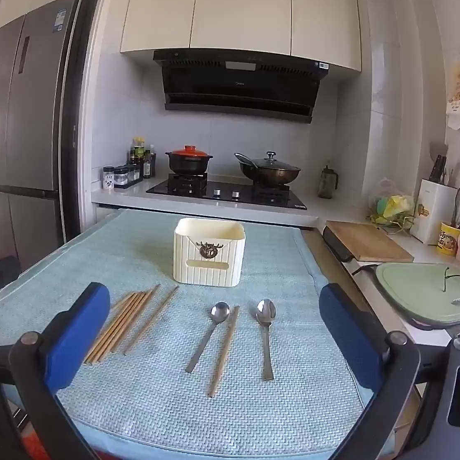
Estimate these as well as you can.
Query: If you counted objects on each side of the photo's vertical midline, which side's count, left or right, would leave out the wooden cutting board @ <370, 244>? Format: JSON
Result: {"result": "left"}
Query: Starting from the middle of the photo, should the arm slide left or right to touch the wooden cutting board @ <370, 244>? Format: JSON
Result: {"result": "right"}
